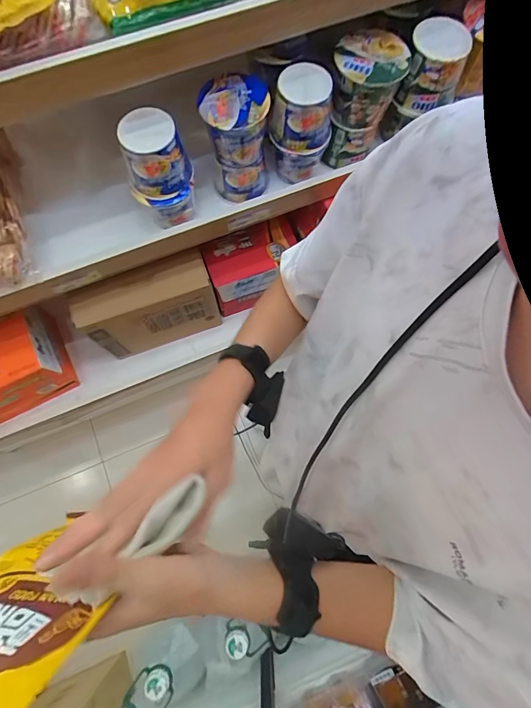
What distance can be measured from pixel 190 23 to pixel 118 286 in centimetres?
54.9

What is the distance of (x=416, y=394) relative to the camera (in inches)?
10.61

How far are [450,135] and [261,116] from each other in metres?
0.533

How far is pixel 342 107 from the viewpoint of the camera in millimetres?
781

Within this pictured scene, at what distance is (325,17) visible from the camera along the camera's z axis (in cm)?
64.3

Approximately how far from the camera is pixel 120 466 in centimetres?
156.3

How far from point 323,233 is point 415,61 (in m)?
0.625

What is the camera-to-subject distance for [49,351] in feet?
3.445

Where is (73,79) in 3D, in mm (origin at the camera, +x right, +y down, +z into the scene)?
(-297, -425, 578)

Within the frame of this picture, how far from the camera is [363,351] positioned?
323 mm

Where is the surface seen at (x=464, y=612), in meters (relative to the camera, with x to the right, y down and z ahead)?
(0.146, 0.190, 0.274)

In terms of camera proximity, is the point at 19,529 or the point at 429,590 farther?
the point at 19,529

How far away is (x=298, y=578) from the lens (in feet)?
1.084

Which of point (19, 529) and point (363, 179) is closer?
point (363, 179)

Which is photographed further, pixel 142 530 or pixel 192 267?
pixel 192 267

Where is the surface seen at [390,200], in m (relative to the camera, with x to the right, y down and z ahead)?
(0.099, -0.121, 0.297)

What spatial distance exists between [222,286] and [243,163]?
0.333 meters

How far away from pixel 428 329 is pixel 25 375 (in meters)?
1.025

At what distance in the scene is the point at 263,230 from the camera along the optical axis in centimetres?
104.1

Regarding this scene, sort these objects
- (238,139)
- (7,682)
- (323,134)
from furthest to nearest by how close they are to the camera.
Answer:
(323,134), (238,139), (7,682)

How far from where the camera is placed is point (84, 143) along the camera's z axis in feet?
2.829

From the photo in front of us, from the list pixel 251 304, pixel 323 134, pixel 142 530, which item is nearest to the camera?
pixel 142 530

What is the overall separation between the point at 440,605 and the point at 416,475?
0.110 m
